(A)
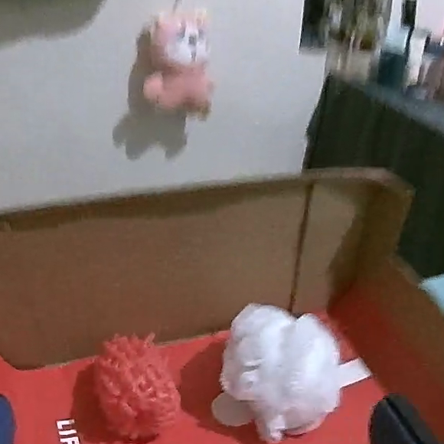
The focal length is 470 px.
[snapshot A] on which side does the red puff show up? left
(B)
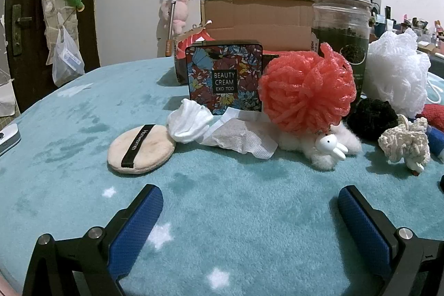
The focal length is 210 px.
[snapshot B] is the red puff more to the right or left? right
